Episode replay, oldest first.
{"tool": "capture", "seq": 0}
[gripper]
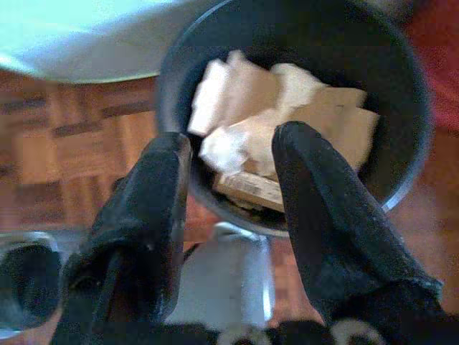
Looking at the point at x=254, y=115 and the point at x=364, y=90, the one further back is the point at x=254, y=115.
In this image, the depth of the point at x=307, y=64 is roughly 46 cm.
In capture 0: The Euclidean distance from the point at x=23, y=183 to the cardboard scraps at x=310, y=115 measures 72 cm.
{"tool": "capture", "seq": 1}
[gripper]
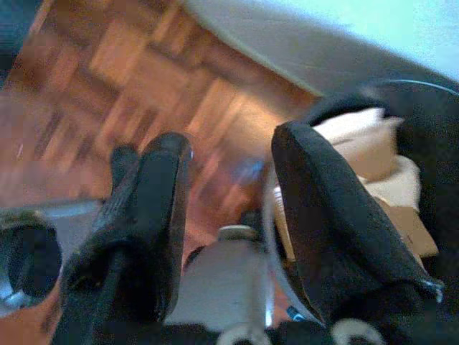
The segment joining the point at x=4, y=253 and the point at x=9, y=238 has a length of 2 cm.
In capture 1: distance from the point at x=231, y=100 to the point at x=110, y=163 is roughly 32 cm
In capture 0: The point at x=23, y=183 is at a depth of 74 cm.
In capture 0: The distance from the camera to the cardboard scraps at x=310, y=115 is 45 cm.
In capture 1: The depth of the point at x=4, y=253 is 30 cm.
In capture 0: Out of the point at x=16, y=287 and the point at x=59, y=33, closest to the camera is the point at x=16, y=287.
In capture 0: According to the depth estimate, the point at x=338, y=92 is 42 cm from the camera.
